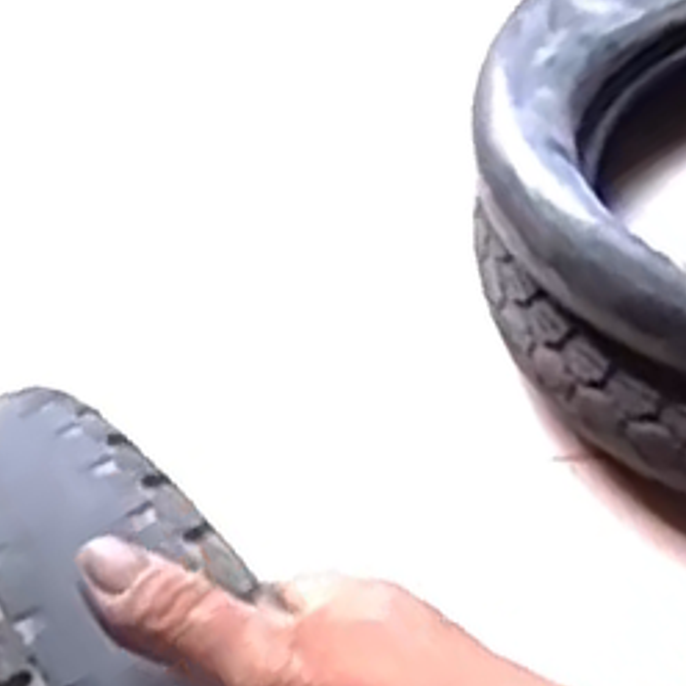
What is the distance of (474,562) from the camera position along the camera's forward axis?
1.04 m

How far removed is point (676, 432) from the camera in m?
0.95

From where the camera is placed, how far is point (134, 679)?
450mm

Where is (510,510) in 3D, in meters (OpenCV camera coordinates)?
(0.109, 0.108, 1.045)

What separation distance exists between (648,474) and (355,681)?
0.60 meters

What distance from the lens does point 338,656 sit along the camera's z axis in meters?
0.41

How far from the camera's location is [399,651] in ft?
1.34

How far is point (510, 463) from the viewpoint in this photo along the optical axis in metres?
1.06

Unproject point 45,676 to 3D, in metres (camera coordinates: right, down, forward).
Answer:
(-0.081, 0.091, 0.463)

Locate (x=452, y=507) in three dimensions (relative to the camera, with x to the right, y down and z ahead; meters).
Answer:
(0.072, 0.107, 1.055)

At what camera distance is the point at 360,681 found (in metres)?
0.40

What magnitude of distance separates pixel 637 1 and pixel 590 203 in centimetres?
23.7

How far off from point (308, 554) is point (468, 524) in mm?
106

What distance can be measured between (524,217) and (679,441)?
16.3 centimetres

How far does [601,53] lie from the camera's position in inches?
43.41

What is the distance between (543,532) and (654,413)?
125mm

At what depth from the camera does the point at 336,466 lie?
108.8 centimetres
